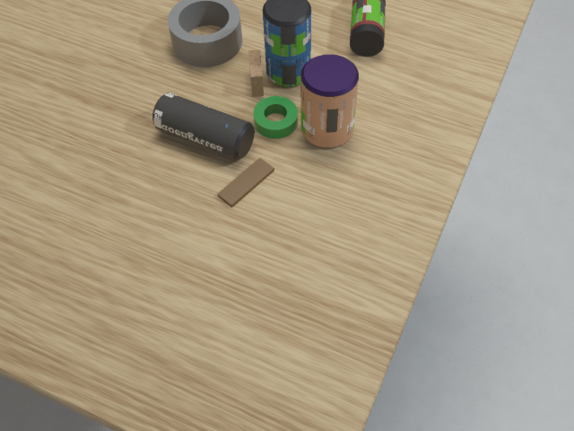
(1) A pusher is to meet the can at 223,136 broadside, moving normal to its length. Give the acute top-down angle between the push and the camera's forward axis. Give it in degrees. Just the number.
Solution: 26
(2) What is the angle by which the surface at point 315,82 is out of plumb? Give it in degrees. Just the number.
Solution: 89
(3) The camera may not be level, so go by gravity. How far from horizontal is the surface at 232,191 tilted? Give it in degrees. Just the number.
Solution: 0
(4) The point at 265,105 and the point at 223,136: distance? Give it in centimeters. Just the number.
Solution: 10
